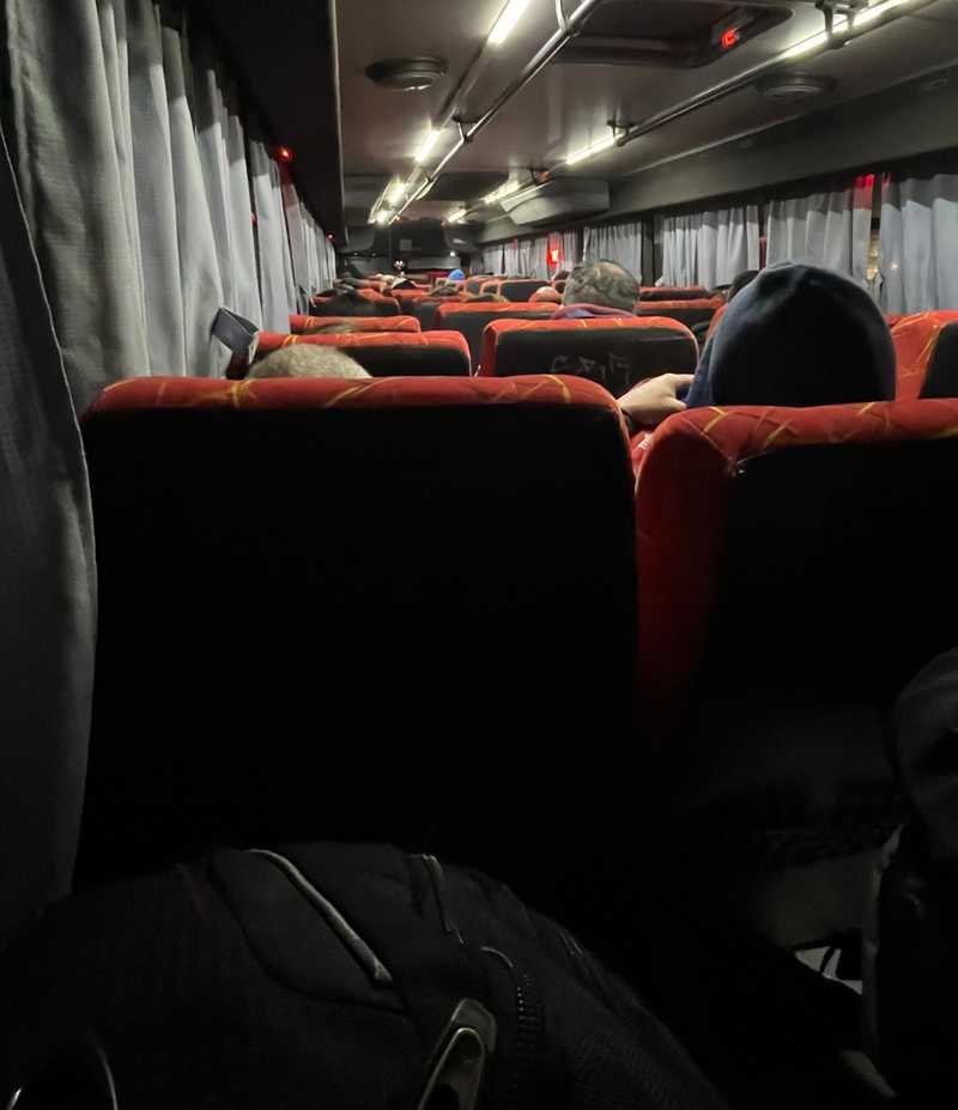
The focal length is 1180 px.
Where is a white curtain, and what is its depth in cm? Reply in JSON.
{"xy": [188, 223], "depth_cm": 204.6}
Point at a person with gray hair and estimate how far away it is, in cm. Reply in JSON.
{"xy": [307, 363], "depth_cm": 148.3}
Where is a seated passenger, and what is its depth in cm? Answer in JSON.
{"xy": [796, 344], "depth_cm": 128.5}
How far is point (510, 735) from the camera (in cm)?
125.9
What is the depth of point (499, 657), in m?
1.23
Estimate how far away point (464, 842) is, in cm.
129.2
